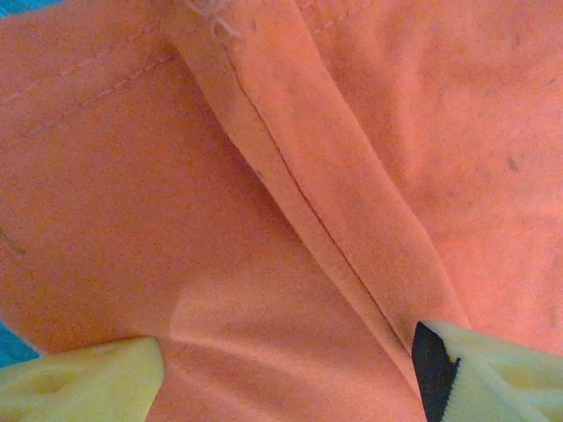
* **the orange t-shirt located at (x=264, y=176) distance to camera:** 8.4 cm
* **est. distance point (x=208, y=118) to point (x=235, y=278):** 4.0 cm
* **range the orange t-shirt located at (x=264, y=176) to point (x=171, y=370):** 5.7 cm
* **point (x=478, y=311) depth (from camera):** 11.8 cm
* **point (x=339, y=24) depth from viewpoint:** 8.3 cm
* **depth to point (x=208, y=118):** 7.9 cm
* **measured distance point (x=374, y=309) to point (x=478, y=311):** 4.5 cm
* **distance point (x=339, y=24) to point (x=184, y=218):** 6.0 cm
